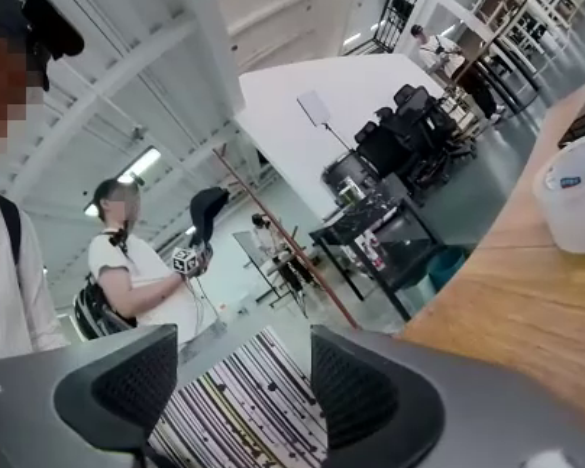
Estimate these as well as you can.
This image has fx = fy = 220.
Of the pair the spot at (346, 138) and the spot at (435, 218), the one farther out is the spot at (346, 138).
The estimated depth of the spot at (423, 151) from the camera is 2.32 metres.
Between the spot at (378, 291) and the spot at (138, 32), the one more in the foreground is the spot at (138, 32).
